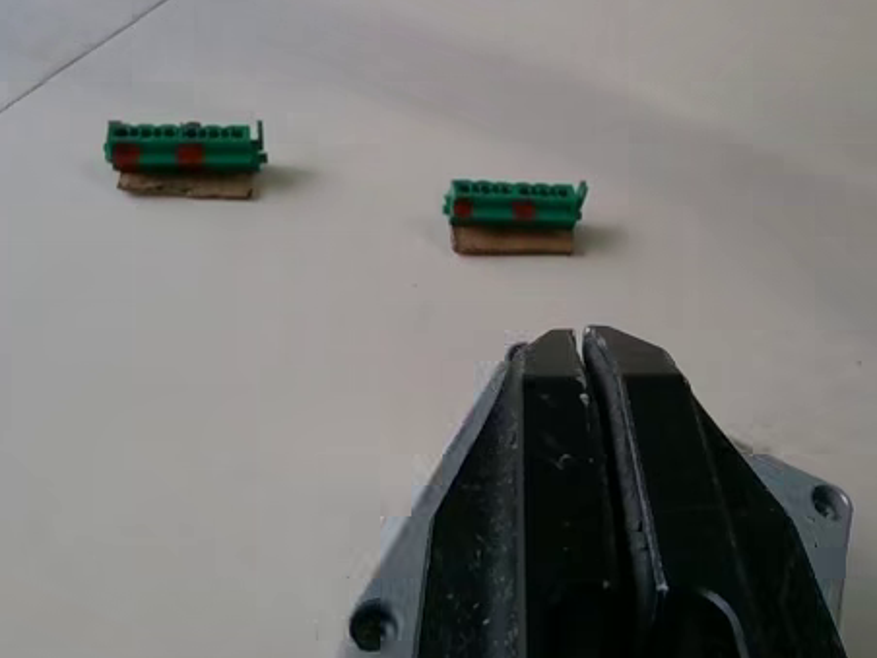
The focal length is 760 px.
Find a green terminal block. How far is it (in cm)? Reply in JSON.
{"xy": [136, 148], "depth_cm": 23.6}
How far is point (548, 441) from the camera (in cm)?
6.8
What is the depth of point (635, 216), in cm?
29.1
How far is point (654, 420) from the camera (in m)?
0.07
